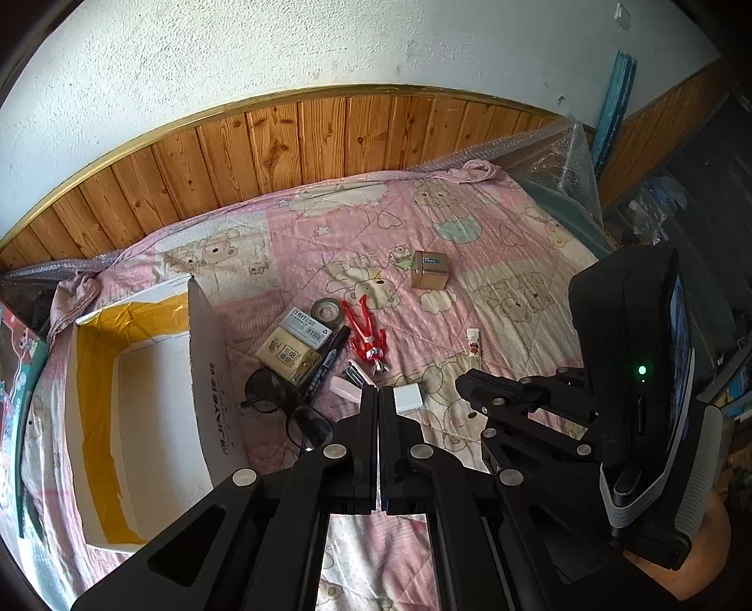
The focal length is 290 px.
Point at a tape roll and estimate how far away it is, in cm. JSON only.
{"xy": [327, 310], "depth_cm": 42.5}
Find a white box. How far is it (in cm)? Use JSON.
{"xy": [152, 431], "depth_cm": 29.8}
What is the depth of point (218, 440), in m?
0.246
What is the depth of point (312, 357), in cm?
36.0
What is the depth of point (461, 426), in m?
0.351
